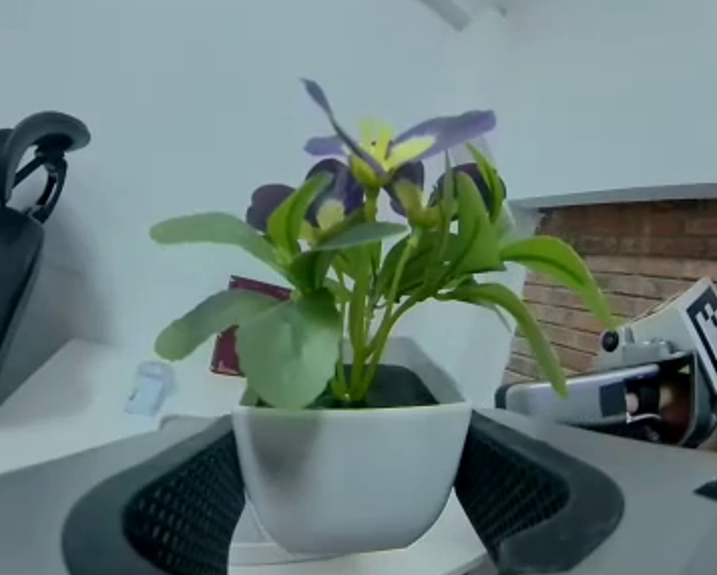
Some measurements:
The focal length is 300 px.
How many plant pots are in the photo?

There is one plant pot.

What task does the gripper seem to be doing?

Grasping a potted plant

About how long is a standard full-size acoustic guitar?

About one metre

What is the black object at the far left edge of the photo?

Part of an office chair

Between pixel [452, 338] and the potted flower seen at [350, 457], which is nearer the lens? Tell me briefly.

The potted flower seen at [350, 457], it seems.

